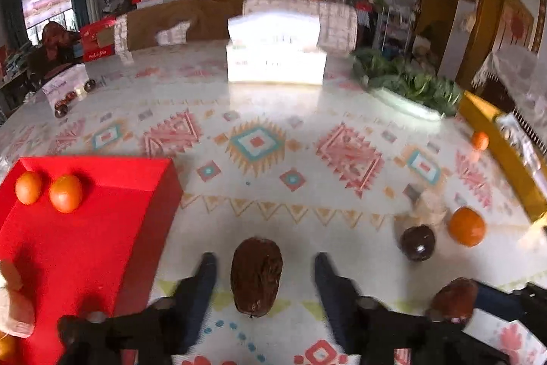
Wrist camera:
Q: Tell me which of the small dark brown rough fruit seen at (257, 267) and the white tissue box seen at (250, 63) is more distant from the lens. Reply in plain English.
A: Measured from the camera, the farther of the small dark brown rough fruit seen at (257, 267) and the white tissue box seen at (250, 63) is the white tissue box.
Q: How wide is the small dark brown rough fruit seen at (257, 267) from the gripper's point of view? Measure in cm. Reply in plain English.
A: The breadth of the small dark brown rough fruit seen at (257, 267) is about 2.6 cm.
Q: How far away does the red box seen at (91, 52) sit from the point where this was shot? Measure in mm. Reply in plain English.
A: In this image, the depth of the red box seen at (91, 52) is roughly 1623 mm.
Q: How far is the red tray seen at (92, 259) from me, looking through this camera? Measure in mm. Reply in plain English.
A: The range from the camera to the red tray seen at (92, 259) is 131 mm.
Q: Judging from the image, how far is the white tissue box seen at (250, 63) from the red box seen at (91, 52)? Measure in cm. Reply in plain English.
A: Going straight from the white tissue box seen at (250, 63) to the red box seen at (91, 52) covers 271.3 cm.
